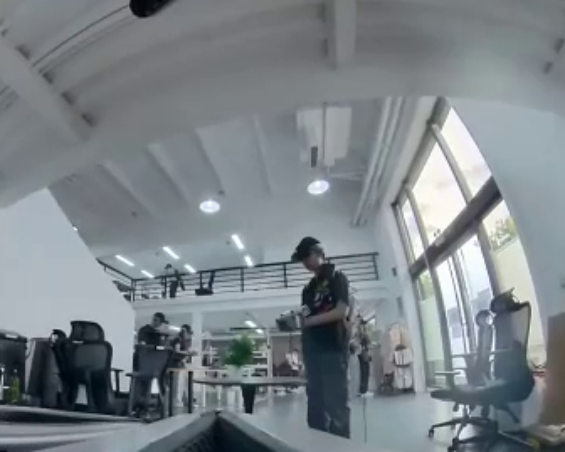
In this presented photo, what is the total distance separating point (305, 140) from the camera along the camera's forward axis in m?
5.33

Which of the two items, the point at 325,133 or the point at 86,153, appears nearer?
the point at 86,153

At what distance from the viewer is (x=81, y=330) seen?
1.41 m

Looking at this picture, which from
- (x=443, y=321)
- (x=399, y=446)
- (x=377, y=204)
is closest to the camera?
(x=399, y=446)

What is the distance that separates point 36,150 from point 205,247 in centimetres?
501.1

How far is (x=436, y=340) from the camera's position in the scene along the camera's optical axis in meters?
4.21

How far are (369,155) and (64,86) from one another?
5.54 meters

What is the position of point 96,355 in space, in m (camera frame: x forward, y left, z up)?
(1.390, 1.373, -0.924)

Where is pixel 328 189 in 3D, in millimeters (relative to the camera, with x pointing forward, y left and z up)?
(6963, -1211, 975)

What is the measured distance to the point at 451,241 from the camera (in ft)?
12.93

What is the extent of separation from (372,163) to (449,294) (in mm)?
2859

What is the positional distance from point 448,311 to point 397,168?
280.3 centimetres

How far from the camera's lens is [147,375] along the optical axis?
6.321 ft

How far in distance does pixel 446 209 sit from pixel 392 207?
1993 millimetres

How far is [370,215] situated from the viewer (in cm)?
681.1

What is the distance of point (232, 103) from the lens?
1558mm

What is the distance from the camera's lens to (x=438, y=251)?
430.4 cm

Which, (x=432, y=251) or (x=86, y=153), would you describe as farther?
(x=432, y=251)

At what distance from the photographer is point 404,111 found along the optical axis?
425.9 cm

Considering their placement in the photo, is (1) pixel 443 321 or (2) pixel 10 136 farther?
(1) pixel 443 321

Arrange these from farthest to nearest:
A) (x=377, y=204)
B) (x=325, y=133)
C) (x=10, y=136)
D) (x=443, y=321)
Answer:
1. (x=377, y=204)
2. (x=325, y=133)
3. (x=443, y=321)
4. (x=10, y=136)

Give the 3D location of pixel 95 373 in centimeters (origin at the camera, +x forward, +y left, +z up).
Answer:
(134.4, 139.2, -107.2)

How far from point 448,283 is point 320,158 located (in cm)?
344.1
